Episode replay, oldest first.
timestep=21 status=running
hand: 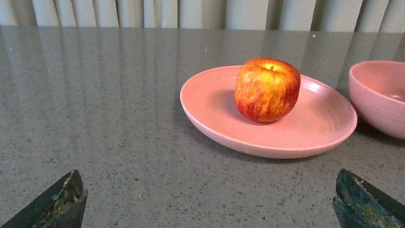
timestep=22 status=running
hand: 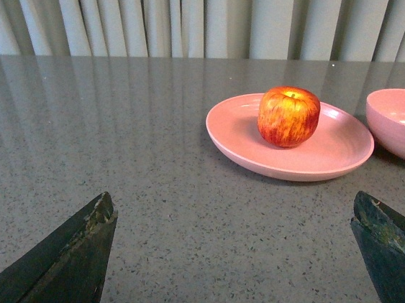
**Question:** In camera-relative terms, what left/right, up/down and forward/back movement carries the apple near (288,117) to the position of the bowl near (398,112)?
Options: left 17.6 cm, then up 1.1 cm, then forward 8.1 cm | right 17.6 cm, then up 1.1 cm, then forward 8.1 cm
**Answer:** right 17.6 cm, then up 1.1 cm, then forward 8.1 cm

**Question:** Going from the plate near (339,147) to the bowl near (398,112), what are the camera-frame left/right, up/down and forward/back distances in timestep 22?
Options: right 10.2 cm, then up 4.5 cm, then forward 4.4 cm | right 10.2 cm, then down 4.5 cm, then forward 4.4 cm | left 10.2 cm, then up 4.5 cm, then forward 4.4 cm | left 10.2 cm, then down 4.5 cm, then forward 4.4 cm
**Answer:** right 10.2 cm, then up 4.5 cm, then forward 4.4 cm

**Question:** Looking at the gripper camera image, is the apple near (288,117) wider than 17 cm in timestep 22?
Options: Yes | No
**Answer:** No

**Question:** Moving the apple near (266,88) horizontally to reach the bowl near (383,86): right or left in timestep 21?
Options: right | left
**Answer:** right

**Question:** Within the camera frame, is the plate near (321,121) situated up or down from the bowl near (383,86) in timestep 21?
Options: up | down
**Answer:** down

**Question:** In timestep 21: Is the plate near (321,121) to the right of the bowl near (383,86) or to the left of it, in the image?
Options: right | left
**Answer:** left

